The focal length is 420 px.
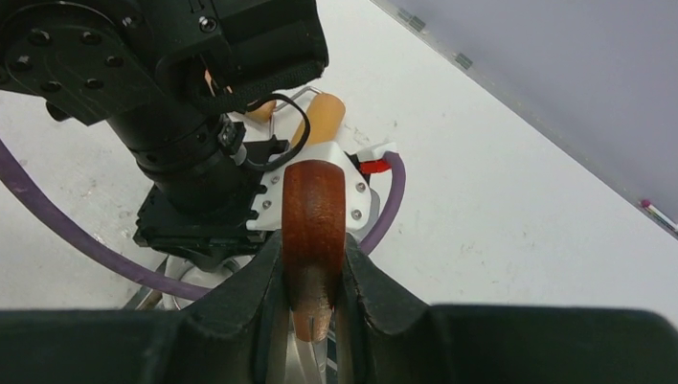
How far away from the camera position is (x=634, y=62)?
51.8 centimetres

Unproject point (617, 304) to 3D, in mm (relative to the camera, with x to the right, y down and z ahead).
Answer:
(347, 140, 532)

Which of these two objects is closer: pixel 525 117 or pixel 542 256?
pixel 542 256

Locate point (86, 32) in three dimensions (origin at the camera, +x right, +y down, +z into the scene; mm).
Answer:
(-81, -51, 127)

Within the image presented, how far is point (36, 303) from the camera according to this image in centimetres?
32.1

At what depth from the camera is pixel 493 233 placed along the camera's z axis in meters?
0.51

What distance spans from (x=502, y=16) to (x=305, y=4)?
1.544 feet

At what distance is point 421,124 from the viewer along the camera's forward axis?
1.754ft

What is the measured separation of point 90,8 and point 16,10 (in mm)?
20

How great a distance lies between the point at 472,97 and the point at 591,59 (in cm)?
14.9

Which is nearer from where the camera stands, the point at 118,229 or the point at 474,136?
the point at 118,229

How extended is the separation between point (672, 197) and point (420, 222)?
1.379ft

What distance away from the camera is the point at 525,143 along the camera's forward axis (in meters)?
0.59

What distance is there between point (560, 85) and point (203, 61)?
1.798ft

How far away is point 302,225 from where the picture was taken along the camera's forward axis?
4.03 inches

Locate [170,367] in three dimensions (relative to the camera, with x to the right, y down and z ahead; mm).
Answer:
(-13, 14, 32)

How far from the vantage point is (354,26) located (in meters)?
0.56

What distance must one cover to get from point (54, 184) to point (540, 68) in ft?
1.99

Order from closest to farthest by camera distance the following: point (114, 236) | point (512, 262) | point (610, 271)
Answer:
point (114, 236)
point (512, 262)
point (610, 271)

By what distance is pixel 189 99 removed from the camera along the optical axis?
20.6cm

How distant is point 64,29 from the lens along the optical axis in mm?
122

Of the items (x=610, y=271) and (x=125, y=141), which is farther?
(x=610, y=271)

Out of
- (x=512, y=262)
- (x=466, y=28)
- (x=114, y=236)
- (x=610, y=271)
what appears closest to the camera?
(x=114, y=236)
